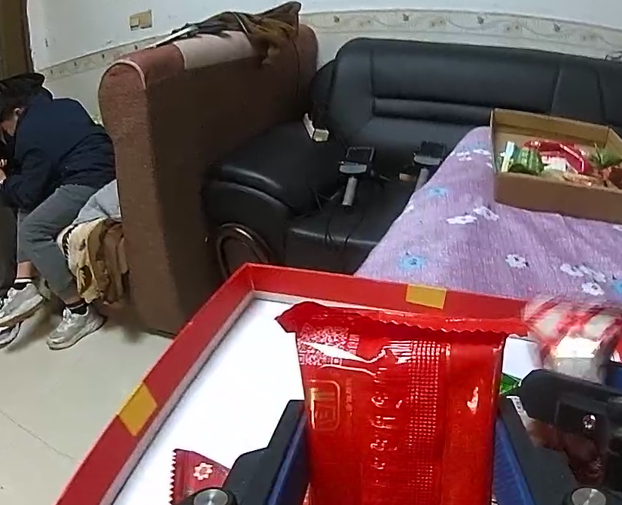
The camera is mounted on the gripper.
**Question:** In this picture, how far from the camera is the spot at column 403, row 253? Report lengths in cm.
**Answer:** That's 38.0cm.

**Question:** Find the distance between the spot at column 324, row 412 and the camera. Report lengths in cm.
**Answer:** 10.2cm from the camera.

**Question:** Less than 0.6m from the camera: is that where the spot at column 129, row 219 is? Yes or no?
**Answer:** no

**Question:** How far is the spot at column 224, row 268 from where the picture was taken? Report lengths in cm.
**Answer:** Roughly 148.3cm from the viewpoint.

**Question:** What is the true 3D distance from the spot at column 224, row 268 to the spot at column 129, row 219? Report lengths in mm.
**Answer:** That's roughly 349mm.

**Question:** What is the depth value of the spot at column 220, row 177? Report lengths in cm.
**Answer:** The spot at column 220, row 177 sits about 135.8cm away.

